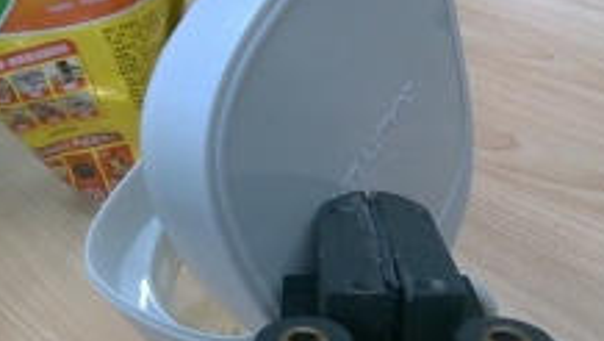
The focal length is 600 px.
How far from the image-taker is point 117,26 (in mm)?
258

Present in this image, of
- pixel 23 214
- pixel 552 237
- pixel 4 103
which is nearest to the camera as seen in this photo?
pixel 552 237

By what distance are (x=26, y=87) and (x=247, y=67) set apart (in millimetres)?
214

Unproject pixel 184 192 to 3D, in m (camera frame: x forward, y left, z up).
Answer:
(0.091, 0.018, -0.003)

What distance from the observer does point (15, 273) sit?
308 millimetres

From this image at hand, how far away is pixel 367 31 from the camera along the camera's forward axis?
11.5cm

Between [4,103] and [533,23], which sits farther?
[533,23]

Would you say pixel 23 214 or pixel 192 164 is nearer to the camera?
pixel 192 164

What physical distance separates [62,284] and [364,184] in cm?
21.9

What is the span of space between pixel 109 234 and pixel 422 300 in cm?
11.8

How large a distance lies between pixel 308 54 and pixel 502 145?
211mm

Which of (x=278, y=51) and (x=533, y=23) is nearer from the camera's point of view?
(x=278, y=51)

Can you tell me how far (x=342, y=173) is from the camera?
4.68 inches

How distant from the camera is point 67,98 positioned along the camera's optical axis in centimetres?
27.2

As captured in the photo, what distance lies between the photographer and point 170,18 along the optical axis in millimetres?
276

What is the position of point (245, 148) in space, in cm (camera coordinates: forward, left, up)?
(9.2, 0.8, 0.3)

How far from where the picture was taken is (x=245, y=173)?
93mm

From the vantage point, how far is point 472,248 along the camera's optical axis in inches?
9.99

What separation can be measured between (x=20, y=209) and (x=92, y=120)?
9.6cm

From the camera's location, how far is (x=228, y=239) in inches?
3.62

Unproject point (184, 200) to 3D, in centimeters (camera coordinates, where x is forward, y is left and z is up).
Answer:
(9.2, 1.8, -0.5)

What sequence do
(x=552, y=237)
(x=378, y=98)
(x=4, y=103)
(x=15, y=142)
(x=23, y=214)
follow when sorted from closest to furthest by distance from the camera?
(x=378, y=98) → (x=552, y=237) → (x=4, y=103) → (x=23, y=214) → (x=15, y=142)

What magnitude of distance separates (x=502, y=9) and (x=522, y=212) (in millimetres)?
148
